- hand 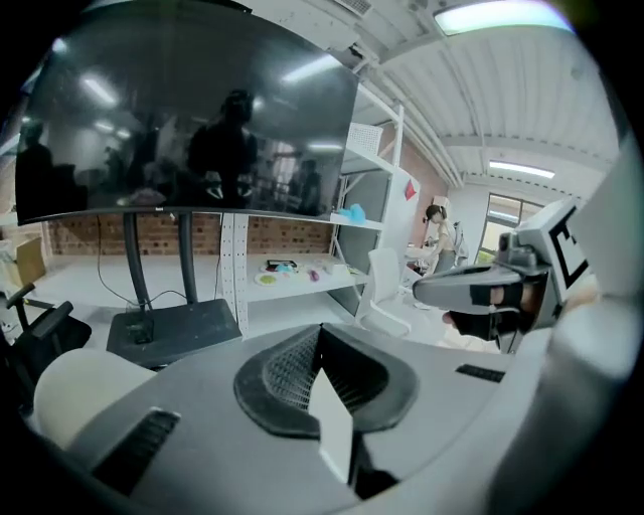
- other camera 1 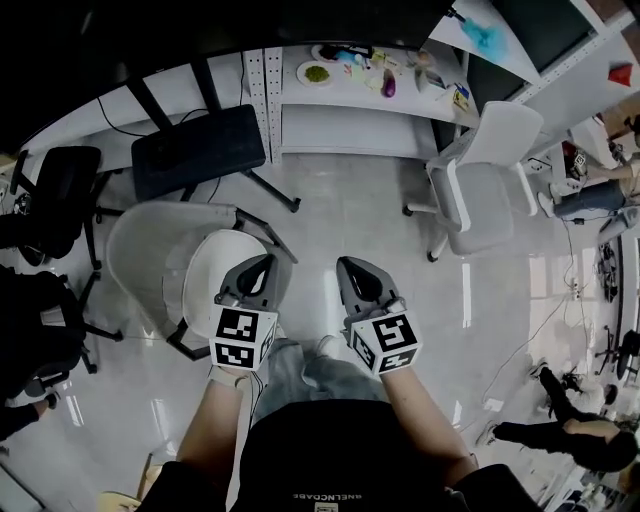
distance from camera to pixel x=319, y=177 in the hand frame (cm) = 53.1
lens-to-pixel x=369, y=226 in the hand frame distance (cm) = 93.6
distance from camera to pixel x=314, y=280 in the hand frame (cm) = 91.5
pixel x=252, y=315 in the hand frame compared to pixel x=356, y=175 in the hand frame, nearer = pixel x=252, y=315 in the hand frame
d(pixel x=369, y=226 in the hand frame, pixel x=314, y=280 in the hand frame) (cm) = 48.7
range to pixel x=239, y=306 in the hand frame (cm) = 65.7
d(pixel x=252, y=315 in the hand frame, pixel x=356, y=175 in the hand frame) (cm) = 146.5
